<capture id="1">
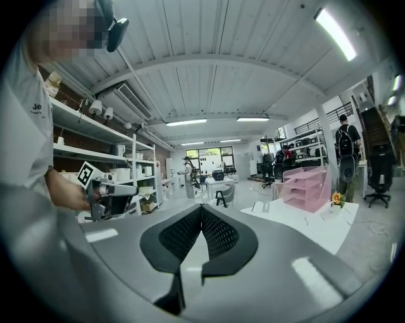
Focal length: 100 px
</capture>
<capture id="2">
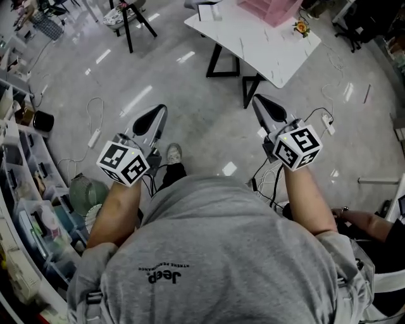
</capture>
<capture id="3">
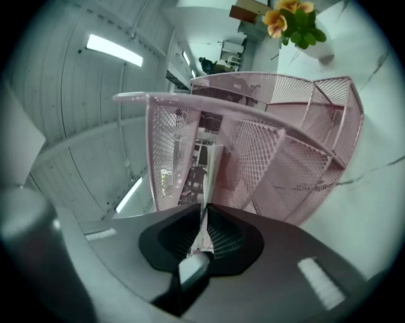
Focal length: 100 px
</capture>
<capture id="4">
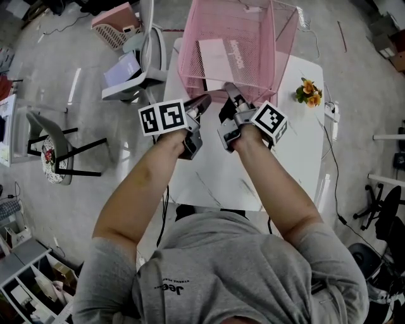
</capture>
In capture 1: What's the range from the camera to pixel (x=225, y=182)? 2.19 m
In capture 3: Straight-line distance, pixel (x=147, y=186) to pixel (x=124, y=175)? 1.62 m
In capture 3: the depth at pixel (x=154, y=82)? 2.39 m
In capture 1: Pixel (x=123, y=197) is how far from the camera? 0.20 m
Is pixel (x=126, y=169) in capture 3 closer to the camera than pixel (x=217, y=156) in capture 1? yes
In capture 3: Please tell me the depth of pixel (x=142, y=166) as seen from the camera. 3.09 m
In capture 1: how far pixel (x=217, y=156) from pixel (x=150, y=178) 3.48 m
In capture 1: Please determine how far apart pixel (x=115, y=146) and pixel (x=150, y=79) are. 1.45 m
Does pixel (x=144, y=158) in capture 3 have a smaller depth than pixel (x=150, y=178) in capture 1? no
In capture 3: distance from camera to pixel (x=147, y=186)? 3.65 m
